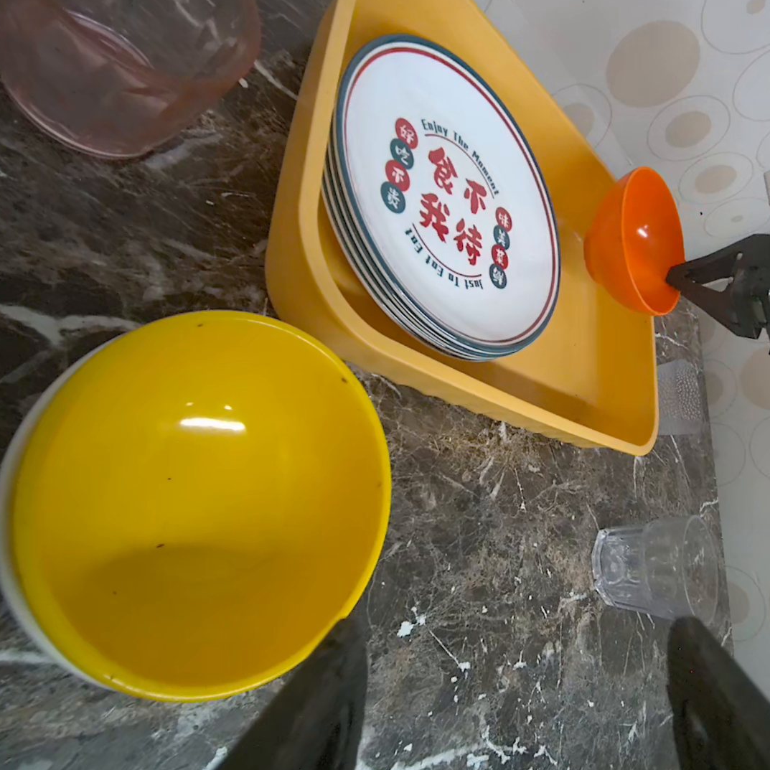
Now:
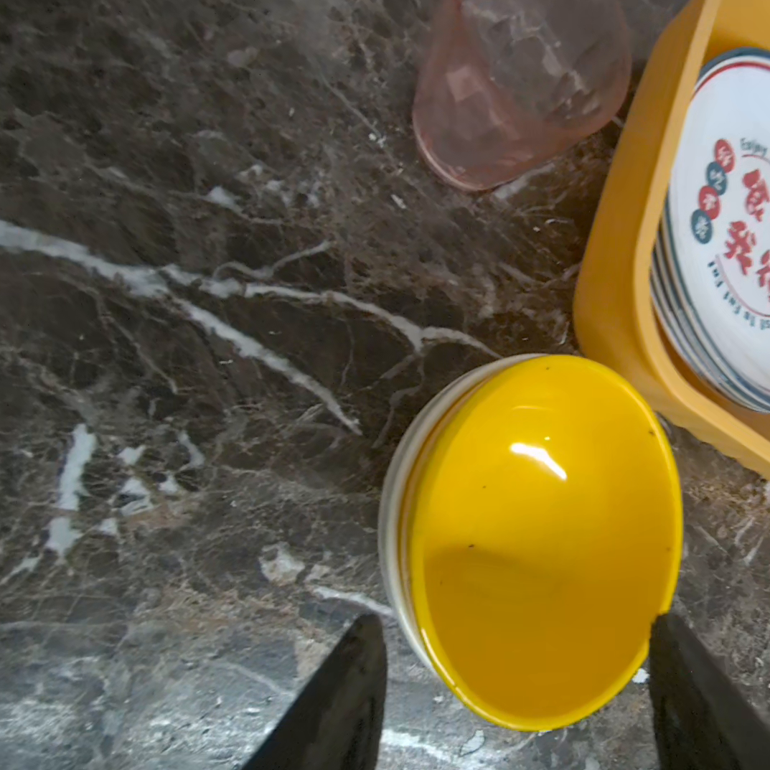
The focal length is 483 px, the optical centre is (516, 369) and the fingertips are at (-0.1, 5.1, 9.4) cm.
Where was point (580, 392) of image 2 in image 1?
[247, 348]
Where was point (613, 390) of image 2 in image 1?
[284, 339]
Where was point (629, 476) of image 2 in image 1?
[329, 426]
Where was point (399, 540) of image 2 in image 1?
[14, 560]
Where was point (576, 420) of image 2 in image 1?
[252, 379]
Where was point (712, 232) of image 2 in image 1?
[405, 202]
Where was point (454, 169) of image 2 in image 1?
[70, 129]
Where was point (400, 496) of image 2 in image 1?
[6, 508]
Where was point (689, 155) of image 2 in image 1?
[366, 127]
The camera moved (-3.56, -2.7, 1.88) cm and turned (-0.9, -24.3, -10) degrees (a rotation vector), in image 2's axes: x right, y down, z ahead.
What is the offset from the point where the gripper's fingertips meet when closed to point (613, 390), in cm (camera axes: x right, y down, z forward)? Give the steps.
Match in image 1: (284, 339)
Lens distortion: small
Corrected for the turn = (284, 339) rotated by (0.9, 24.3, 10) degrees = (512, 315)
Disparity in x = 512 − 613 = -101 px
Pixels from centre = 512 − 516 = -4 px
Depth = (focal length × move right − pixels from centre × move ahead) / disparity = (483 × (-3.56) − (-4) × 1.88) / (-101) = (-1719.48 − (-7.52)) / (-101) = -1711.96 / (-101) = 17.0 cm
Right of the camera = (x − centre x) × depth / focal length = (613 − 516) × 17.0 / 483 = 3.4 cm
Down from the camera = (y − centre y) × depth / focal length = (390 − 369) × 17.0 / 483 = 0.7 cm
Offset = (right, down, depth) − fingertips = (3.4, 0.7, 17.0) − (-0.1, 5.1, 9.4) = (3.5, -4.4, 7.6) cm
Between the fingers? no
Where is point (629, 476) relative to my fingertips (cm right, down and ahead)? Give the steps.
Match in image 1: (329, 426)
Lens distortion: small
Corrected for the turn = (329, 426) rotated by (0.9, 24.3, 10) degrees = (536, 401)
Disparity in x = 536 − 629 = -93 px
Pixels from centre = 536 − 516 = 20 px
Depth = (focal length × move right − pixels from centre × move ahead) / disparity = (483 × (-3.56) − 20 × 1.88) / (-93) = (-1719.48 − 37.6) / (-93) = -1757.08 / (-93) = 18.9 cm
Right of the camera ≈ 4.4 cm
Down from the camera ≈ 3.9 cm
Offset = (right, down, depth) − fingertips = (4.4, 3.9, 18.9) − (-0.1, 5.1, 9.4) = (4.5, -1.2, 9.5) cm
Between the fingers? no
